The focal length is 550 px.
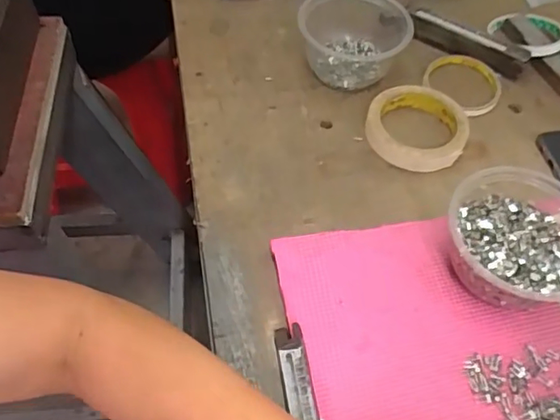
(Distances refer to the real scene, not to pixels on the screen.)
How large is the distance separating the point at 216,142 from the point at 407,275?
0.225 metres

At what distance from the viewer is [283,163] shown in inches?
20.93

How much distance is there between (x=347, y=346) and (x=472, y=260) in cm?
11.5

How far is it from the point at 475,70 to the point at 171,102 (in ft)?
2.504

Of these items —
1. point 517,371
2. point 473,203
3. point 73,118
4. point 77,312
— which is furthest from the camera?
point 73,118

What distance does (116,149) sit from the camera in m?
0.838

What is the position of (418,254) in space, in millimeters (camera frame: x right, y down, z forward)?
(117, 37, 463)

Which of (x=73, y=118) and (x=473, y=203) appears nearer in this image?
(x=473, y=203)

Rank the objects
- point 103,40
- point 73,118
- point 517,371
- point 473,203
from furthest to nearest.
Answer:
point 103,40, point 73,118, point 473,203, point 517,371

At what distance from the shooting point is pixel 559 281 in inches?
15.74

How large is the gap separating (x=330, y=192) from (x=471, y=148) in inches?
5.95

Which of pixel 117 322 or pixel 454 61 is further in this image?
pixel 454 61

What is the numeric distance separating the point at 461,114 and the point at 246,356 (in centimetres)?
31.9

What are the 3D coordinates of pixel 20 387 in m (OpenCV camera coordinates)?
(-0.154, 0.105, 0.330)

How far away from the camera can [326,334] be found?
42.4 centimetres

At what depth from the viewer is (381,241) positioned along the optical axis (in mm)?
470

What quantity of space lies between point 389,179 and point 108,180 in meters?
0.572

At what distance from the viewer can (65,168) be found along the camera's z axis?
1212 mm

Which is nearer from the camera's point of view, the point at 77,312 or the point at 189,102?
the point at 77,312

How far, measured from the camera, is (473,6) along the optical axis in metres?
0.698

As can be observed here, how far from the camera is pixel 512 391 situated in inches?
15.71

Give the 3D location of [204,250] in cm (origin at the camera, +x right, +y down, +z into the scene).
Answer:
(-6.4, 3.5, 47.2)

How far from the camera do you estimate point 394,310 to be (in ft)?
1.425
